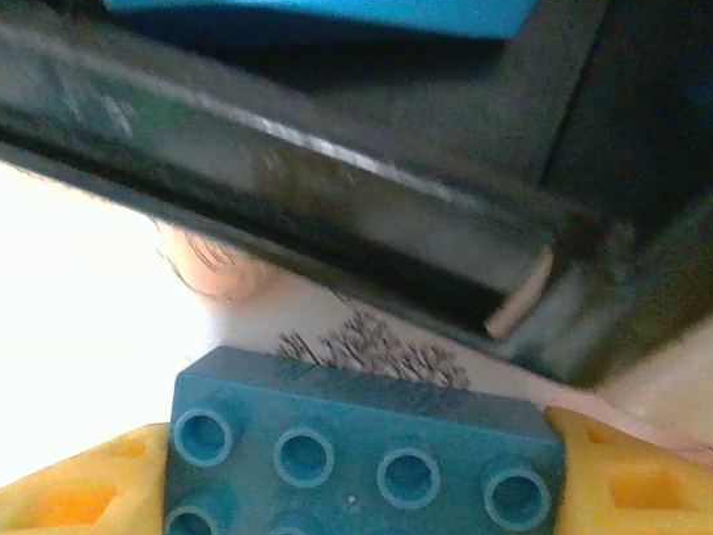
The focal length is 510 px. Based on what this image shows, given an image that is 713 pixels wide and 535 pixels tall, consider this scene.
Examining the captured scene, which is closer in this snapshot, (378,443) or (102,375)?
(378,443)

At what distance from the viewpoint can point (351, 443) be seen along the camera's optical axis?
7.9 centimetres

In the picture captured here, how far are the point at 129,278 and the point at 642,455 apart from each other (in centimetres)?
9.5

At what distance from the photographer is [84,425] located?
0.105m

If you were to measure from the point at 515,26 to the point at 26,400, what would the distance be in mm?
119

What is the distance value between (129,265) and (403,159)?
0.232 ft

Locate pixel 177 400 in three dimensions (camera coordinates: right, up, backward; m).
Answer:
(-0.029, -0.021, -0.082)

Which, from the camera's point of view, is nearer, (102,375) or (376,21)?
(376,21)

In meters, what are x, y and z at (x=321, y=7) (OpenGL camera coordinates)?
(-0.005, 0.039, -0.076)

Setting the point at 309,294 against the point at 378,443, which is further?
the point at 309,294

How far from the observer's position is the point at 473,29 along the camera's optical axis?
86 millimetres

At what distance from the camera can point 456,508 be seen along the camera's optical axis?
0.255 ft

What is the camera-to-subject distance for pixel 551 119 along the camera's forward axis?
9.2 cm

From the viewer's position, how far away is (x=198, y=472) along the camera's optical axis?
73 millimetres

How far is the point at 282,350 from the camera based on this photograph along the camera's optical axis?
10.0 centimetres

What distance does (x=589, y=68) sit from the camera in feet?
0.294

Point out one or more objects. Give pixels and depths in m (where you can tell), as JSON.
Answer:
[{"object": "long blue brick", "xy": [355, 445], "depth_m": 0.079}, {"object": "black bin", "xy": [316, 189]}]

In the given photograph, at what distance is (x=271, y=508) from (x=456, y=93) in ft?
0.253
